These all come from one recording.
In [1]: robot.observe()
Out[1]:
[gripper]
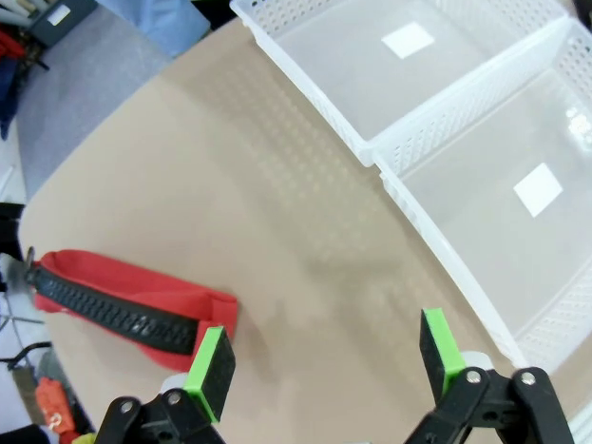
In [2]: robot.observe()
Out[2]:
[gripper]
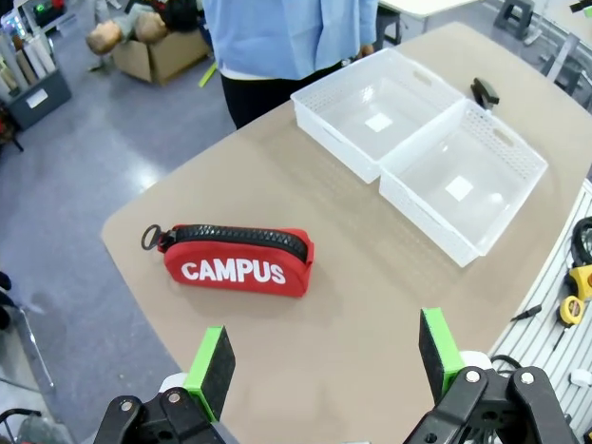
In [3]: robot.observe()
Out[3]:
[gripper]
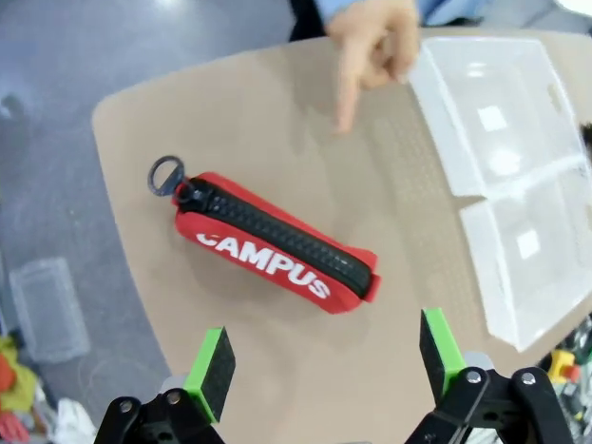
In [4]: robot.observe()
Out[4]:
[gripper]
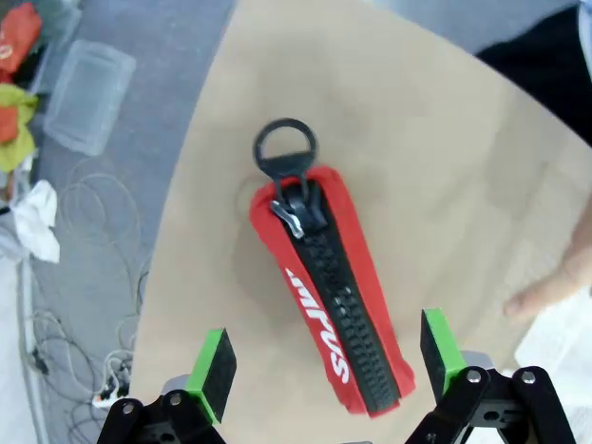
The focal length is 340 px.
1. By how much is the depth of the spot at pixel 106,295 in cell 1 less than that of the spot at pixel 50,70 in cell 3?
37.1 inches
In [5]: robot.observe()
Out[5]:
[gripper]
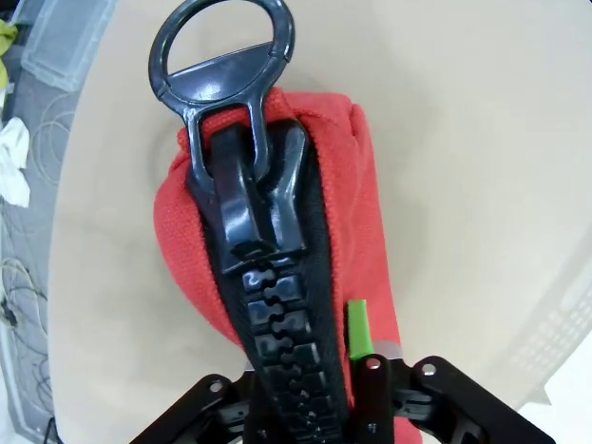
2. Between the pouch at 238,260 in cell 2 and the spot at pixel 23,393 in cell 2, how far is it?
approximately 63.1 inches
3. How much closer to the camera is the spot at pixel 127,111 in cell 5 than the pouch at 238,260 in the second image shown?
12.5 inches
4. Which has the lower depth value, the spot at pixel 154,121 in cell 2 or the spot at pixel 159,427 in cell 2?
the spot at pixel 159,427 in cell 2
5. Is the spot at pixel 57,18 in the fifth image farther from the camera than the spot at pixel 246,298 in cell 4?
yes
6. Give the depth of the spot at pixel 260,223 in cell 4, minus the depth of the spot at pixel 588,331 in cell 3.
-17.3 inches
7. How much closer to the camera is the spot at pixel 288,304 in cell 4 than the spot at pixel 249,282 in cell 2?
6.5 inches
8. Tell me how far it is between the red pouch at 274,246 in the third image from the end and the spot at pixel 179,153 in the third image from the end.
approximately 7.0 inches
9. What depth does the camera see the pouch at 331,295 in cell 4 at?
approximately 7.9 inches
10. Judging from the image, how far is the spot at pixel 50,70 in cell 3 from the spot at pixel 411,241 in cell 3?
approximately 64.0 inches
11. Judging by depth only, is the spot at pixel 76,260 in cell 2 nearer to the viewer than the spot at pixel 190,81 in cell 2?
yes
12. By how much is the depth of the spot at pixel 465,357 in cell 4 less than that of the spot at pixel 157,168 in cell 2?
67.1 inches
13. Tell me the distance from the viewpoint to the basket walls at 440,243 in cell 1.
approximately 8.7 inches
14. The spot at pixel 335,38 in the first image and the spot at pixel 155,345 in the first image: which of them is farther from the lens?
the spot at pixel 335,38 in the first image
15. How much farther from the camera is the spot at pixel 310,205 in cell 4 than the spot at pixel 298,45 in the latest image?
2.4 inches
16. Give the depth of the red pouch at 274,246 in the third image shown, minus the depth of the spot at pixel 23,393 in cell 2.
-33.2 inches
